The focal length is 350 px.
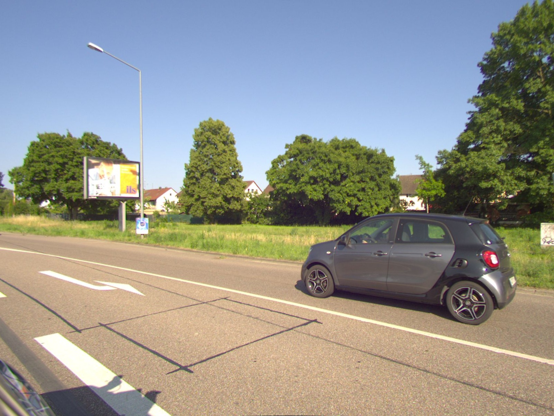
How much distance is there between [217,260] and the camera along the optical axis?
12.4 m

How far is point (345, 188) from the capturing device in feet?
118

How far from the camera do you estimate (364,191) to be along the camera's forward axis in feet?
124

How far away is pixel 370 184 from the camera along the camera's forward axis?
3673 centimetres

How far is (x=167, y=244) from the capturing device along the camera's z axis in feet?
54.2

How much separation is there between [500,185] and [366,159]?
13.6m

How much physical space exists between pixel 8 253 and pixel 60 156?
148 ft

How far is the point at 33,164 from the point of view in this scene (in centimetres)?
5483

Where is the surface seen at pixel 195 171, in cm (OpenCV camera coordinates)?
(-1143, -500, 4890)

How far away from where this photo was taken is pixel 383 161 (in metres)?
36.5

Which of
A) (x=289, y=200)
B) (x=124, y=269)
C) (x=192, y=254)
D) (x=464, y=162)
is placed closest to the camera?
(x=124, y=269)

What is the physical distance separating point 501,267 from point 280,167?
39.8 m

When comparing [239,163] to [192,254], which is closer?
[192,254]

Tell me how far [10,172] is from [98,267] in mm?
58689

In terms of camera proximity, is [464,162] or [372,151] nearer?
[464,162]

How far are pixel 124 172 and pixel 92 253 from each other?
12787 millimetres

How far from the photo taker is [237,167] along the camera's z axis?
5022 centimetres

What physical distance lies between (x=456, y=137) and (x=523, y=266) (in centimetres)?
3359

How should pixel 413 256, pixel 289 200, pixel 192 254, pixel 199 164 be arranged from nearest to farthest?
pixel 413 256 → pixel 192 254 → pixel 289 200 → pixel 199 164

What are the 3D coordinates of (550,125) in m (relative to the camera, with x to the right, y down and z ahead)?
(22.16, -6.51, 27.28)

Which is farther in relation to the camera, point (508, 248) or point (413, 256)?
point (413, 256)

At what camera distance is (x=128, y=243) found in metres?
19.0

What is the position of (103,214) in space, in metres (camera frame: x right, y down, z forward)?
(-36.53, 1.36, 73.92)
